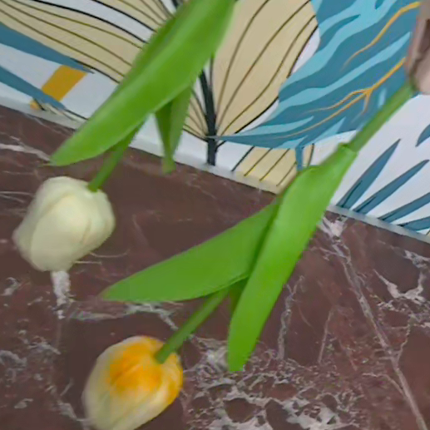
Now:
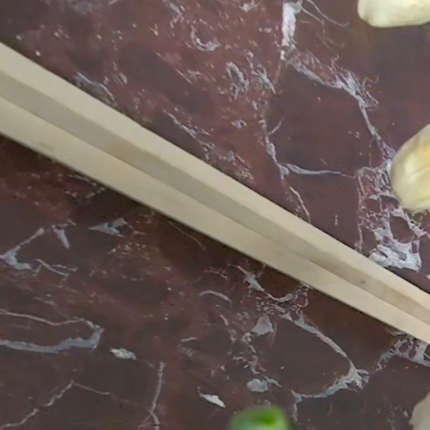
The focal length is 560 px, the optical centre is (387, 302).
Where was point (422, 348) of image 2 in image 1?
out of view
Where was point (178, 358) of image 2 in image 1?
out of view
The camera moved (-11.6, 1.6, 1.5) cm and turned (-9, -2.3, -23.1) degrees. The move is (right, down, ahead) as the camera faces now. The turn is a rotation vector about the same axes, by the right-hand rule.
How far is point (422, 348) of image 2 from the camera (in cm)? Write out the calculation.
Match in image 1: out of view, so can't triangulate
Depth by eye ≈ 41.9 cm
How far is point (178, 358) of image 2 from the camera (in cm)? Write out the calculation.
Match in image 1: out of view, so can't triangulate
Depth by eye ≈ 28.0 cm
